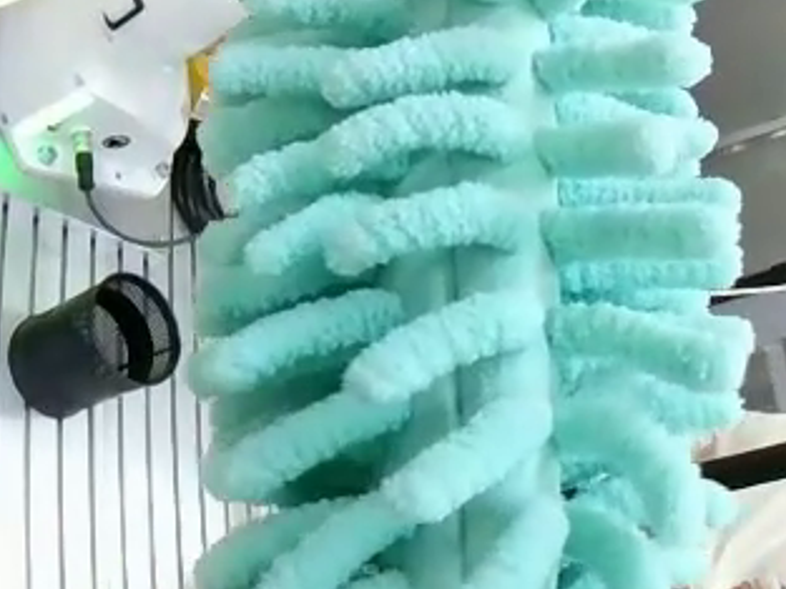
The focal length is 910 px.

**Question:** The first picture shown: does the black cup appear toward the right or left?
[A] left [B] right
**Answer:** A

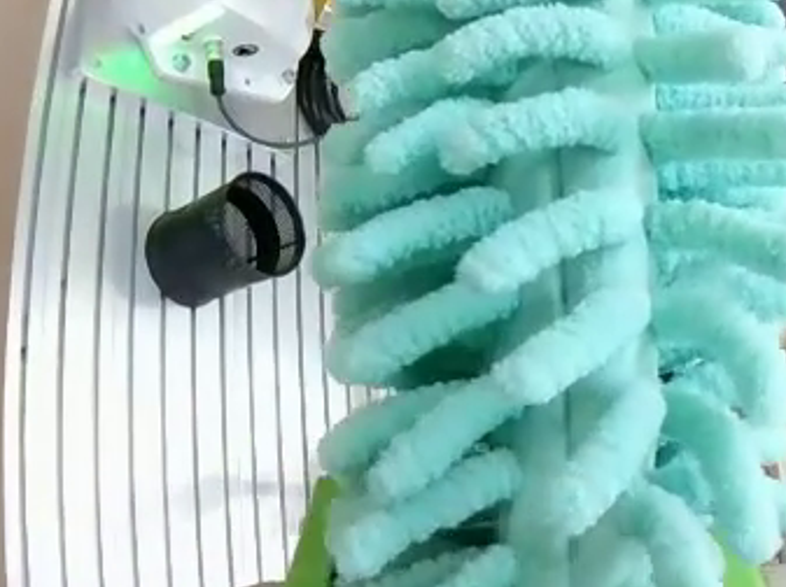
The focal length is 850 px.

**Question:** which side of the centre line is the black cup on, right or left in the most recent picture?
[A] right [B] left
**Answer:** B

